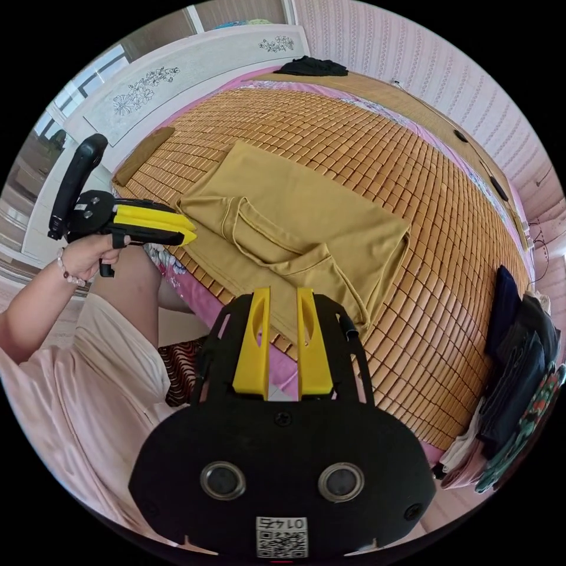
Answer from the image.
Q: Between the spot at (391, 214) and the spot at (176, 273), how much farther out is the latter?
A: 4.7 centimeters
Q: How much more distant than the spot at (254, 385) is the spot at (162, 292)?
A: 33.3 centimeters
Q: the depth at the spot at (261, 379)?
A: 6.0 centimeters
Q: How far does the spot at (244, 171) lie from the point of view of this shot?
A: 30.6 centimeters
